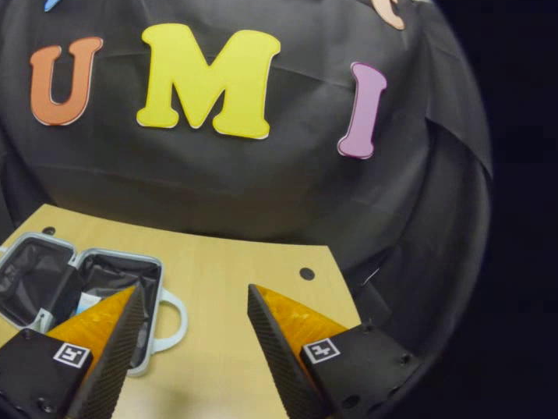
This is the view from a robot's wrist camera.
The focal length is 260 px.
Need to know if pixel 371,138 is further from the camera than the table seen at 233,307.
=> yes
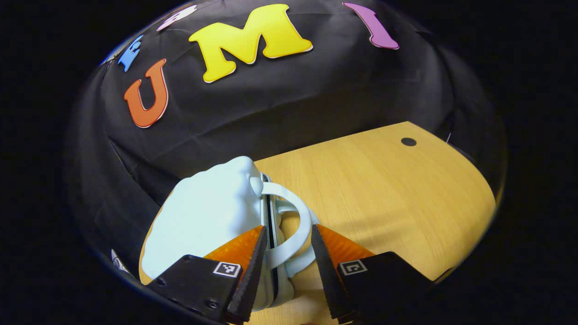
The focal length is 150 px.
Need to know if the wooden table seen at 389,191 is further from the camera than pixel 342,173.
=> no
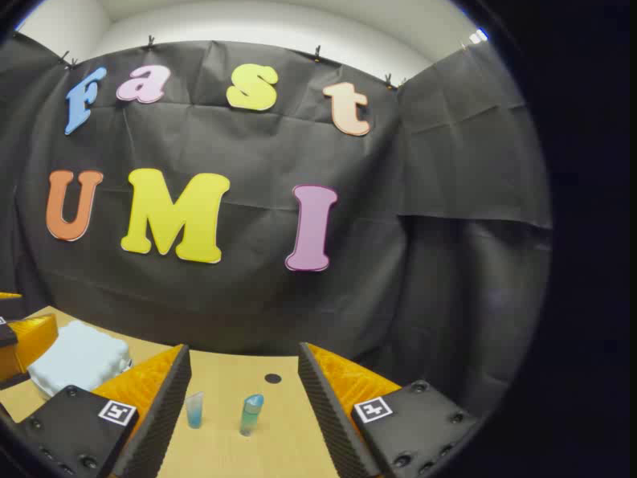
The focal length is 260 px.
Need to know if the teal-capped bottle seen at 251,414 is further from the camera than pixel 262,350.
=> no
